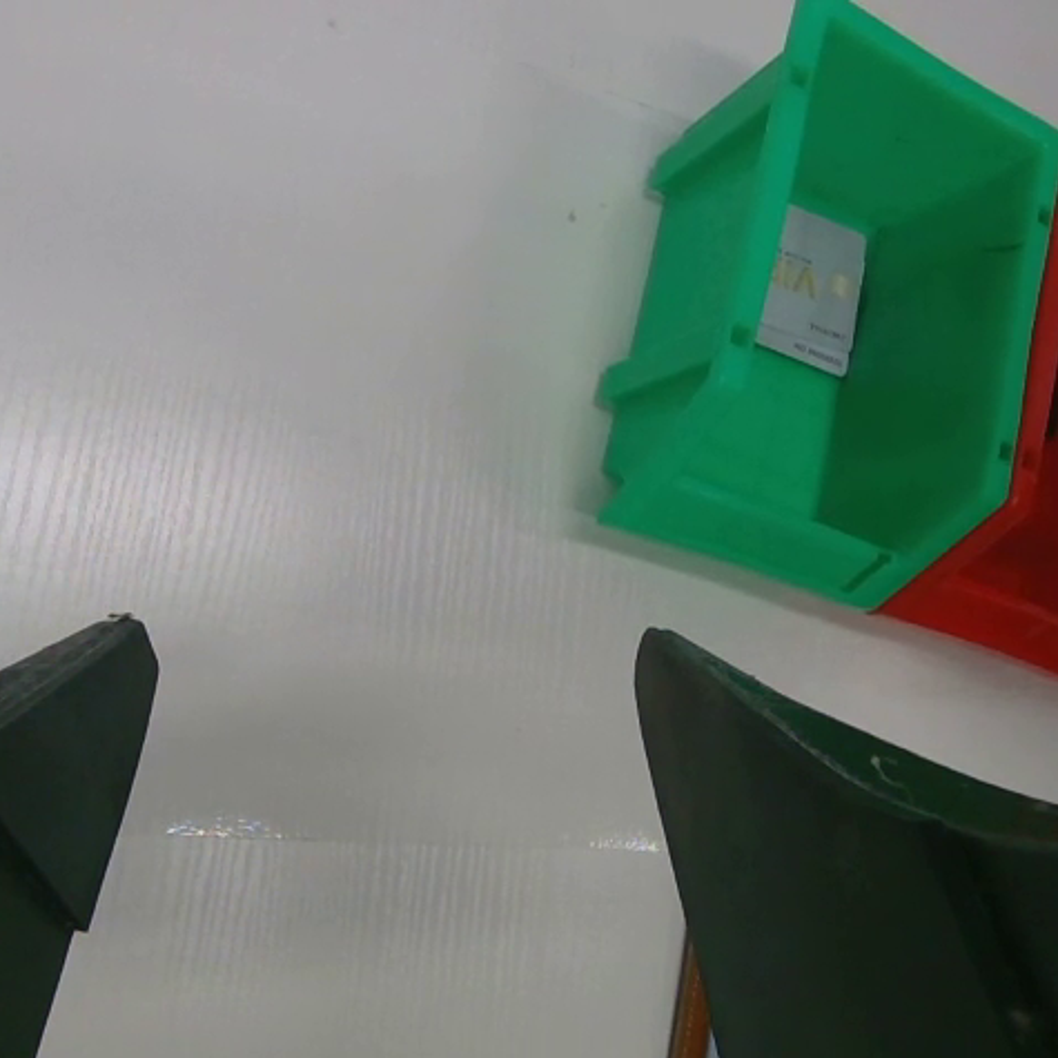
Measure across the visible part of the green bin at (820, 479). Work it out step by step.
Actual span ≈ 13.2 cm
Opposite edges: (653, 255), (1027, 346)
Apparent span = sqrt((1027 - 653)^2 + (346 - 255)^2) = 385 px
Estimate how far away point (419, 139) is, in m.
0.315
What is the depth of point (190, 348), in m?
0.285
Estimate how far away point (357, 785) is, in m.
0.294
